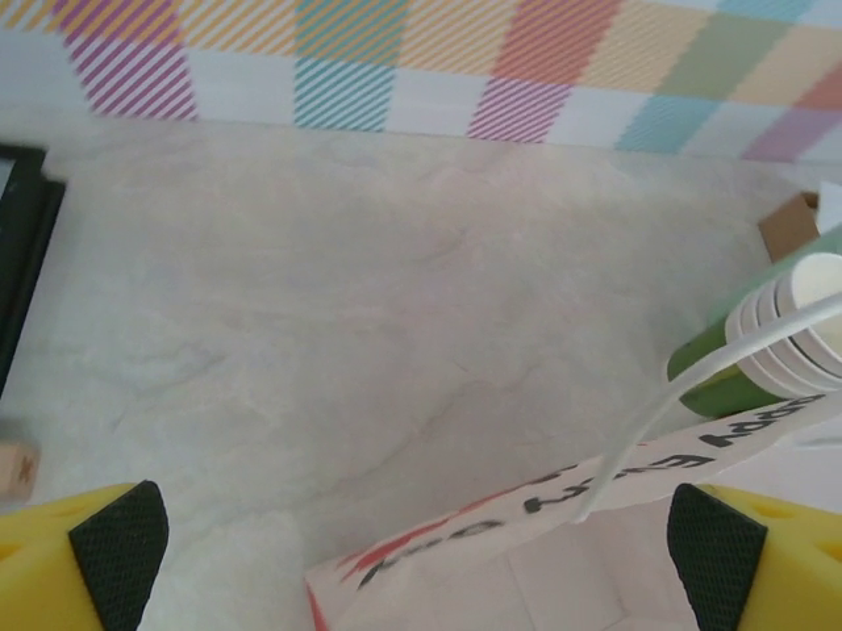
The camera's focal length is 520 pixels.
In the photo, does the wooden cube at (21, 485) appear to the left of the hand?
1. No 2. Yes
2. Yes
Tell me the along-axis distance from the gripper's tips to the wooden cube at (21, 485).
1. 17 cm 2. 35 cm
1. 17 cm
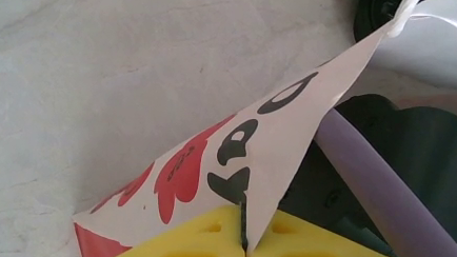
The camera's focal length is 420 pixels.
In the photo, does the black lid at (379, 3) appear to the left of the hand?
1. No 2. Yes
1. No
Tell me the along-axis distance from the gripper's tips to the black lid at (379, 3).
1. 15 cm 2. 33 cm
2. 33 cm
